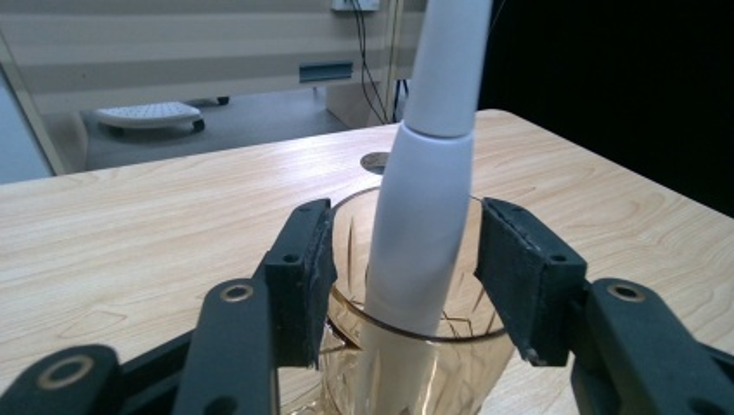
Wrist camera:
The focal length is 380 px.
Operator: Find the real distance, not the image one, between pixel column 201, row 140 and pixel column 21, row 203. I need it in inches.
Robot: Best guess: 53.5 inches.
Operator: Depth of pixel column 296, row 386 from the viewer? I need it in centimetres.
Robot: I'd say 18.6 centimetres.
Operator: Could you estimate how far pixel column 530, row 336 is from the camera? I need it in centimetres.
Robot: It's roughly 7.5 centimetres from the lens.
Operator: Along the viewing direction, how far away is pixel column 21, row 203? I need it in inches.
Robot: I'd estimate 11.3 inches.
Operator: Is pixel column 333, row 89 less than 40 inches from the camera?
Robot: no
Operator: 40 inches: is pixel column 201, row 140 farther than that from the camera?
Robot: yes
